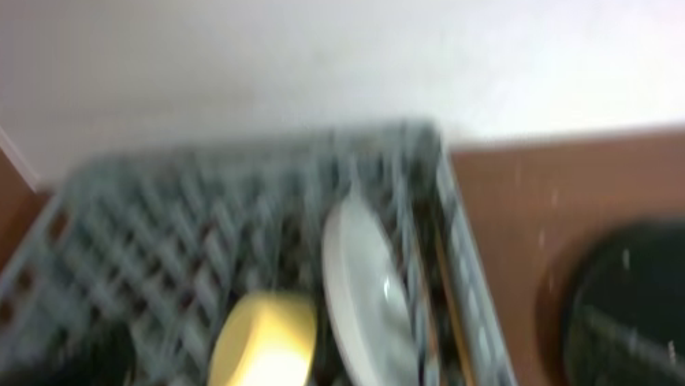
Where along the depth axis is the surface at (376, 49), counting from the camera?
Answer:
Roughly 22.7 inches.
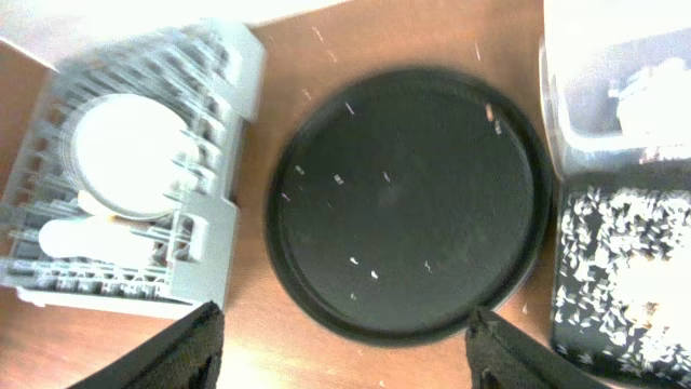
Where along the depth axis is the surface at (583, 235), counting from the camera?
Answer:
Roughly 14.0 inches.
